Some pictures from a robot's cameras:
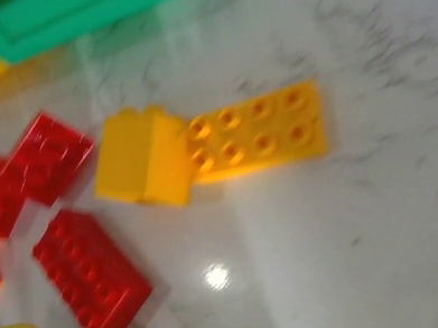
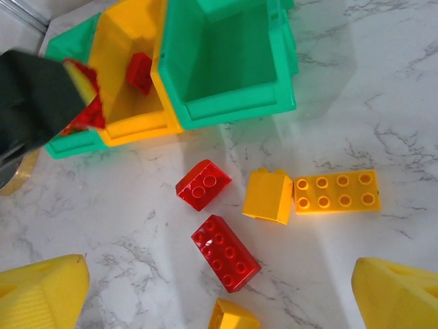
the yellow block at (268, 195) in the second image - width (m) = 0.04
